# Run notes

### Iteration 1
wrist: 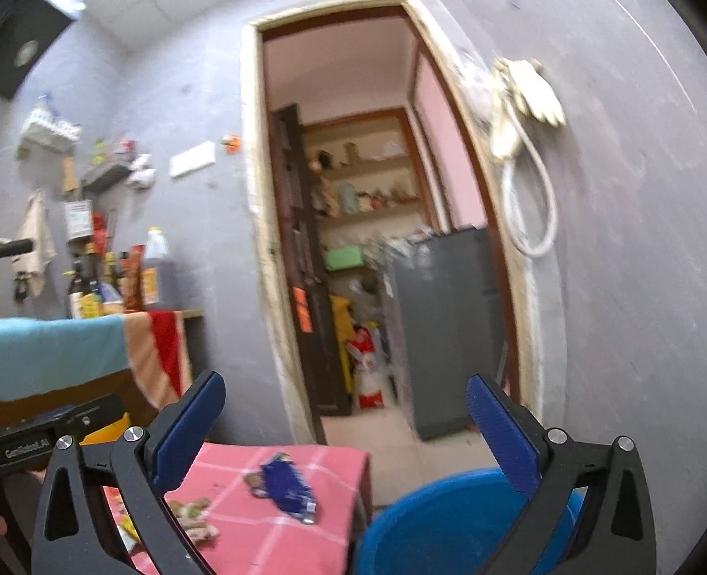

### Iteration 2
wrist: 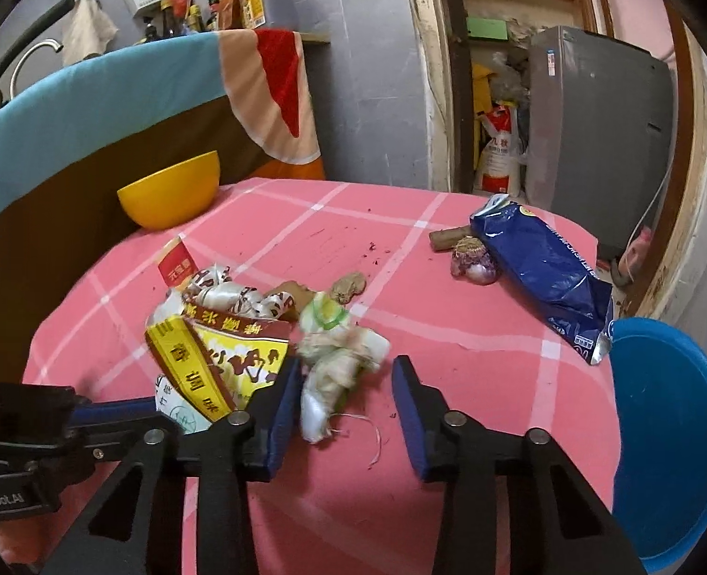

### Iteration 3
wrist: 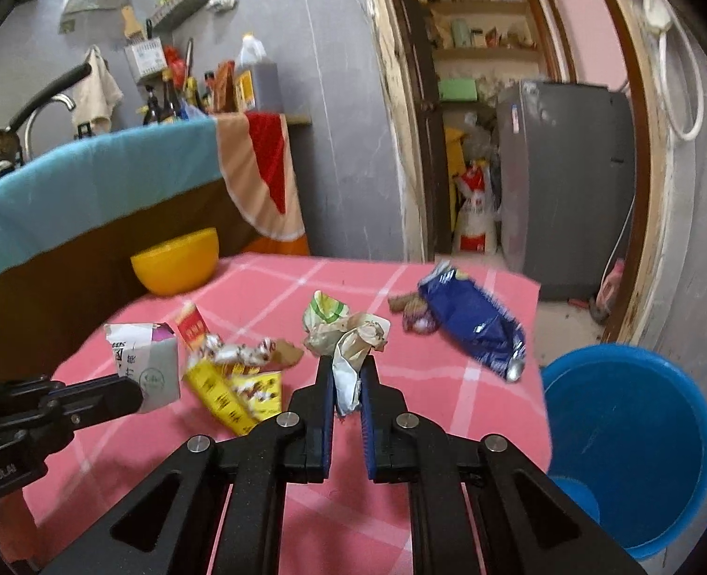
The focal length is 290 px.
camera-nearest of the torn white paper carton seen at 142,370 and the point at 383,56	the torn white paper carton seen at 142,370
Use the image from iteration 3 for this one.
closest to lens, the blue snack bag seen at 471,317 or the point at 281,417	the point at 281,417
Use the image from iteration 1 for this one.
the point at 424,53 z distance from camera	86 centimeters
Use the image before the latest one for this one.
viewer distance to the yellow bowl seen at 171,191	24 centimeters
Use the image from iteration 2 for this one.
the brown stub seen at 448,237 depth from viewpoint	19 centimeters
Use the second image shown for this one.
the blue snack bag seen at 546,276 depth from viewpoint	12 centimeters
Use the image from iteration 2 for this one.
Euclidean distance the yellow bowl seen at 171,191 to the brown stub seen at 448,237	27 centimeters
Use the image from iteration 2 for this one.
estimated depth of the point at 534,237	14 centimeters
